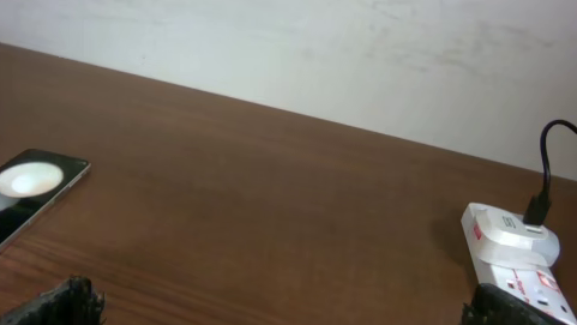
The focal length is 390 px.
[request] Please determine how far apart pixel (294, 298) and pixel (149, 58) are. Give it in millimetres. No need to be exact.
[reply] 480 millimeters.
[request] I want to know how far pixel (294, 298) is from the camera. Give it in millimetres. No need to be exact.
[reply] 308 millimeters.
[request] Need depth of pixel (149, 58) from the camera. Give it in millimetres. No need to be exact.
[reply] 626 millimeters.
